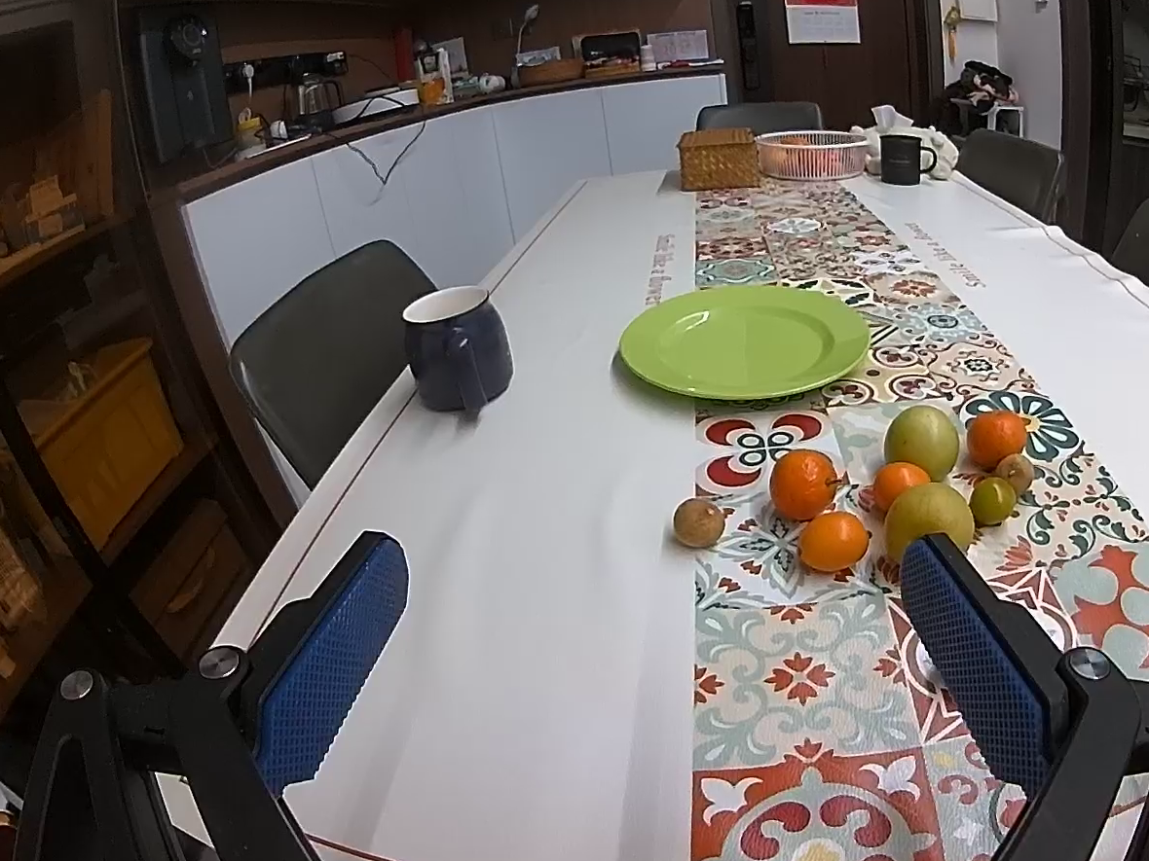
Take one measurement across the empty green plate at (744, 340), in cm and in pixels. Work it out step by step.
Actual size ≈ 21.7 cm
Opposite edges: (618, 343), (870, 343)
Size in pixels = 870 - 618 = 252 px
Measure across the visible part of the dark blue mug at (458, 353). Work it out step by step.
Actual size ≈ 8.6 cm
Opposite edges: (409, 364), (508, 342)
Size in pixels = sqrt((508 - 409)^2 + (364 - 342)^2) = 101 px
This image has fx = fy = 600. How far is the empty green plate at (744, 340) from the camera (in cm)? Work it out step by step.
Distance from the camera = focal length * actual size / size in pixels = 600 * 21.7 / 252 = 51.7 cm
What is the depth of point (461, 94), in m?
2.08
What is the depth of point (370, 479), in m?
0.42
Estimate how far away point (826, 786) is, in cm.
19.3
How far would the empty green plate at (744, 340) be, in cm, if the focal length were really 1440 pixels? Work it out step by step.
Distance from the camera = focal length * actual size / size in pixels = 1440 * 21.7 / 252 = 124.0 cm
